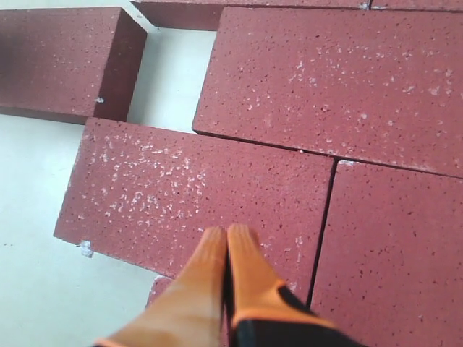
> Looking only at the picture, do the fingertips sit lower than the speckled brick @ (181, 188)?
Yes.
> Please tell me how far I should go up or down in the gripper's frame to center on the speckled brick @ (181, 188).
You'd move 59 mm down.
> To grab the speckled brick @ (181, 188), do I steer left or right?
Left, that's it.
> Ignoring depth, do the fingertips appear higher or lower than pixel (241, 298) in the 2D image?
The fingertips are higher in the 2D image.
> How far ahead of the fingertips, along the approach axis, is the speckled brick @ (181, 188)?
Something like 175 mm.
